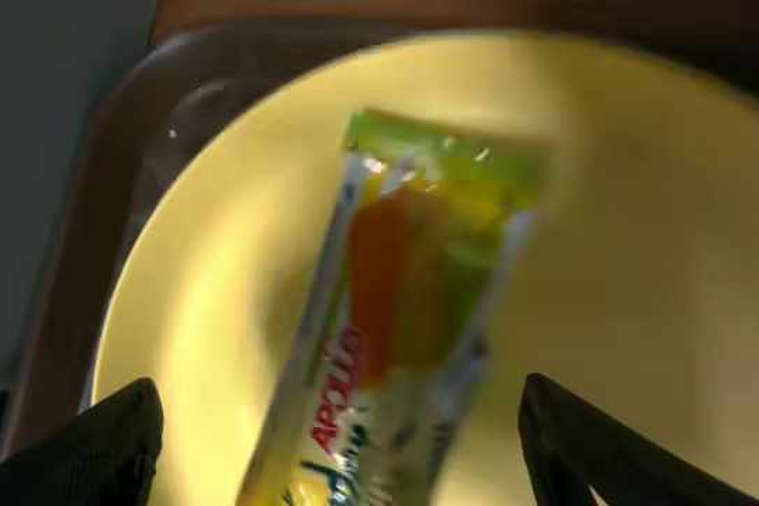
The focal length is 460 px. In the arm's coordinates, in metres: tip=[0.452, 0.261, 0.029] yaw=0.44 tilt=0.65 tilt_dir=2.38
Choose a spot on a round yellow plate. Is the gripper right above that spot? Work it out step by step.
Round yellow plate: at (617, 211)
Spot straight below the gripper: (352, 403)
Error right in the picture ≈ 0.065 m
Error up in the picture ≈ 0.046 m
Picture right, in the arm's axes = (cos(yaw), sin(yaw)) = (cos(0.44), sin(0.44)) = (0.905, 0.426)
Picture up, in the arm's axes = (-sin(yaw), cos(yaw)) = (-0.426, 0.905)
Move = error right * picture right + error up * picture up = 0.065 * (0.905, 0.426) + 0.046 * (-0.426, 0.905) = (0.039, 0.069) m
Goal = tip + move = (0.452, 0.261) + (0.039, 0.069) = (0.491, 0.330) m
Length of the move = sqrt(0.039^2 + 0.069^2) = 0.079 m
Lined up (within 0.02 m)? 0.079 >= 0.02, so no
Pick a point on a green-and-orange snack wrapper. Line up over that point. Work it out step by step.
Green-and-orange snack wrapper: at (406, 297)
Spot straight below the gripper: (352, 403)
Error right in the picture ≈ 0.014 m
Error up in the picture ≈ 0.025 m
Picture right, in the arm's axes = (cos(yaw), sin(yaw)) = (cos(0.44), sin(0.44)) = (0.905, 0.426)
Picture up, in the arm's axes = (-sin(yaw), cos(yaw)) = (-0.426, 0.905)
Move = error right * picture right + error up * picture up = 0.014 * (0.905, 0.426) + 0.025 * (-0.426, 0.905) = (0.002, 0.029) m
Goal = tip + move = (0.452, 0.261) + (0.002, 0.029) = (0.454, 0.290) m
Length of the move = sqrt(0.002^2 + 0.029^2) = 0.029 m
Lined up before moving (within 0.02 m)? 0.029 >= 0.02, so no
